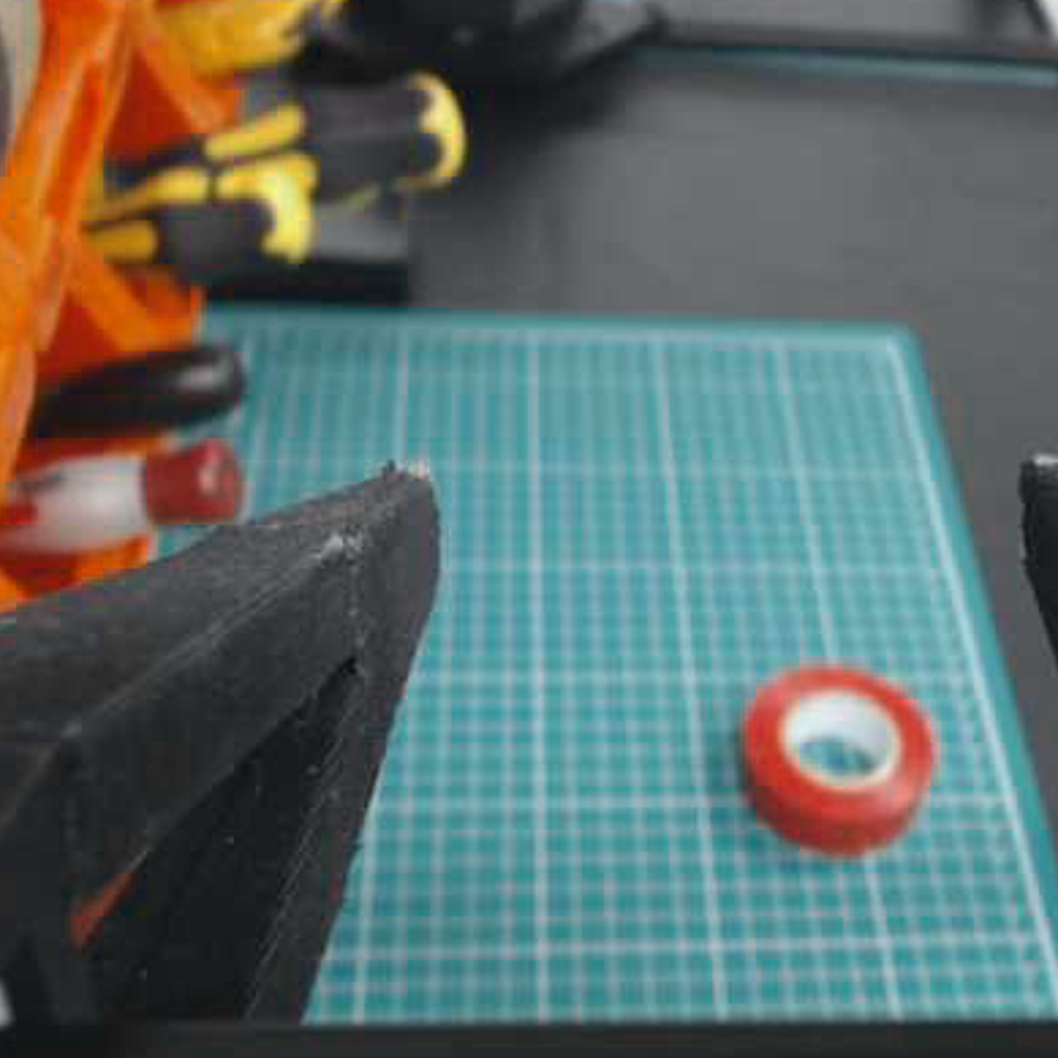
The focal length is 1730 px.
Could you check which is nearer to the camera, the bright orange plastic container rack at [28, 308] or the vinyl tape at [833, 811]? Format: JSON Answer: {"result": "bright orange plastic container rack"}
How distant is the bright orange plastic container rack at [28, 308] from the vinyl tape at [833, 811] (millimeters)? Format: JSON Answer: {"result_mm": 308}
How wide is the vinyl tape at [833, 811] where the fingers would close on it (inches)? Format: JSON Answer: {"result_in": 2.4}
